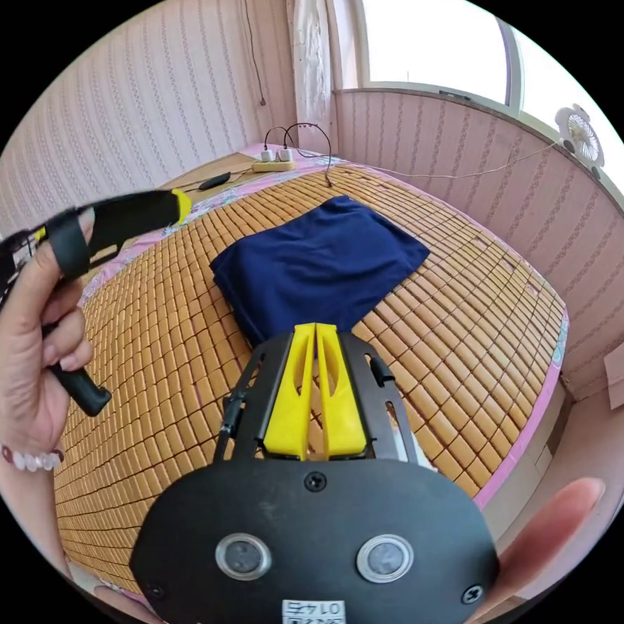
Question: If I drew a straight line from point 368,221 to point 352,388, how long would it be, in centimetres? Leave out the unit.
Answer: 29.7

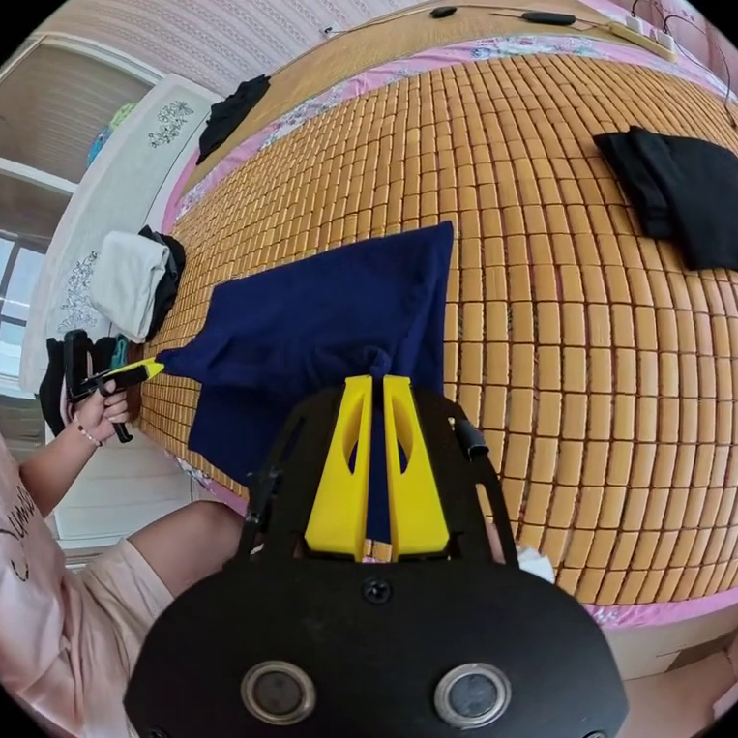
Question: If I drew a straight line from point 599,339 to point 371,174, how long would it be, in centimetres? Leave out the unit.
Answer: 36.4

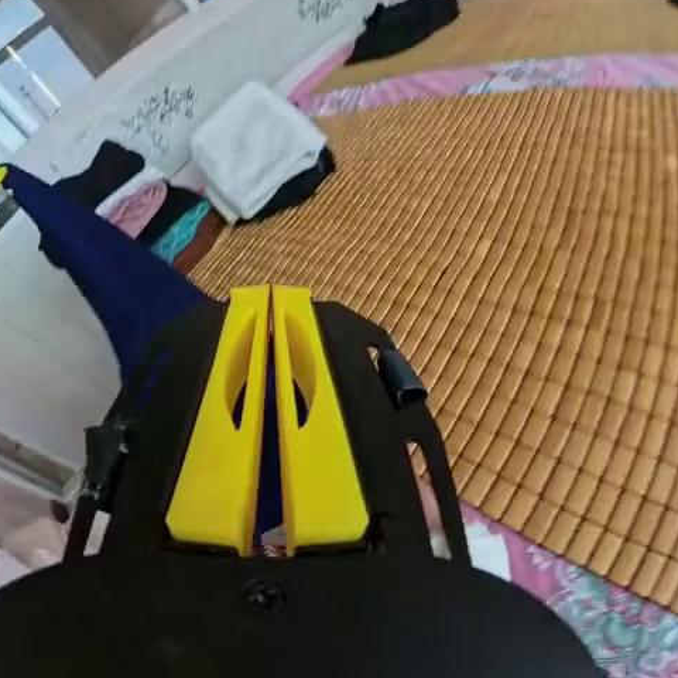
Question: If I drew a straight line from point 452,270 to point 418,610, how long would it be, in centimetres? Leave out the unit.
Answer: 49.4

